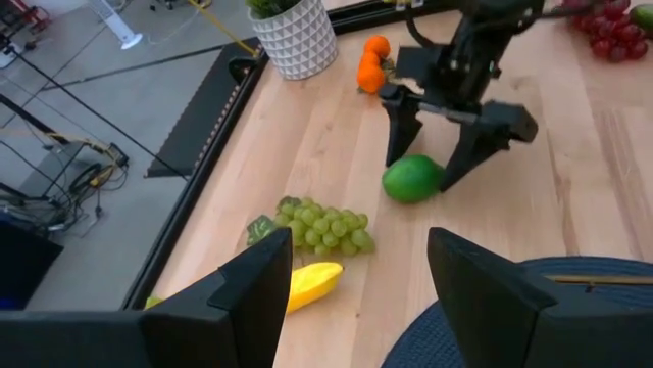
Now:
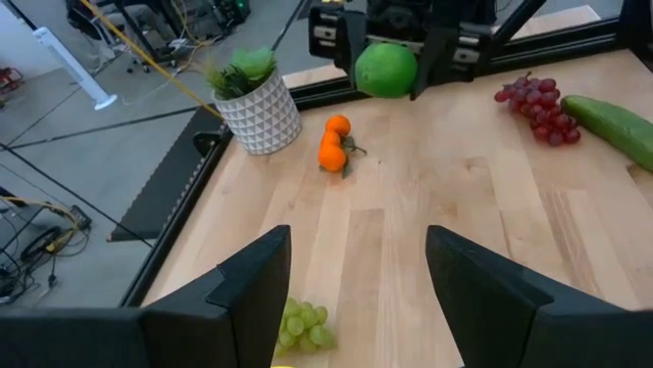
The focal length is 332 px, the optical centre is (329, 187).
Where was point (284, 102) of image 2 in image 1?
[321, 23]
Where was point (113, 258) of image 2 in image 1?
[151, 192]
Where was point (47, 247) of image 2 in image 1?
[91, 182]
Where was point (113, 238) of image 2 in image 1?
[149, 174]
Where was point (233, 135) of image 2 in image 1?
[268, 59]
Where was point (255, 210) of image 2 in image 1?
[293, 132]
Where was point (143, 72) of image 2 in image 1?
[166, 9]
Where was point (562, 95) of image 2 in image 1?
[633, 4]
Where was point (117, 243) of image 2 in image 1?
[153, 179]
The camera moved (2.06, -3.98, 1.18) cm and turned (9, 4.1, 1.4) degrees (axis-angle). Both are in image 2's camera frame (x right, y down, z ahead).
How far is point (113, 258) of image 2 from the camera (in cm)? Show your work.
In image 1: (151, 192)
Lens distortion: small
Corrected for the turn = (151, 192) rotated by (-9, -4.1, -1.4) degrees = (117, 251)
Parallax in y = 251 - 258 = -7 px, too small to triangulate
Depth by eye ≈ 199.9 cm
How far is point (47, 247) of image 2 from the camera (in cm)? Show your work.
In image 1: (91, 182)
Lens distortion: small
Corrected for the turn = (91, 182) rotated by (-9, -4.1, -1.4) degrees = (50, 242)
Parallax in y = 242 - 247 = -5 px, too small to triangulate
Depth by eye ≈ 224.9 cm
